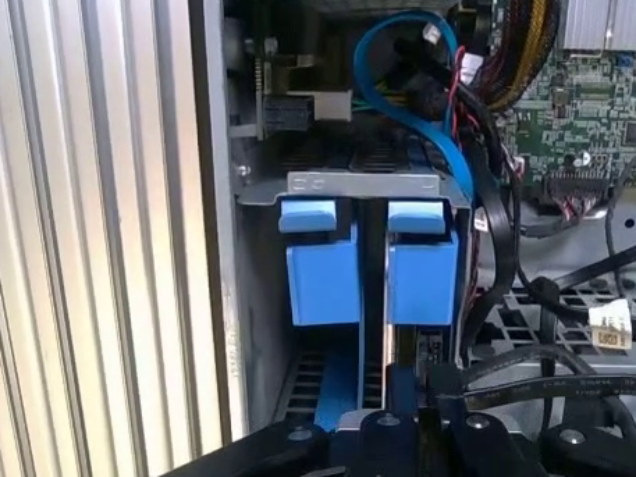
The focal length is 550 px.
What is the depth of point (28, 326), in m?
0.34
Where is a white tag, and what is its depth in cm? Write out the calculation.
Pixel: (608, 320)
Opposite edges: (610, 303), (610, 348)
Size in the image = 348 − 303 = 45 px
Physical size ≈ 1.6 cm
Distance = focal length × physical size / size in the image = 550 × 1.6 / 45 = 19.6 cm
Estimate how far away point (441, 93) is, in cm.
23.3
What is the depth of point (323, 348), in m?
0.29
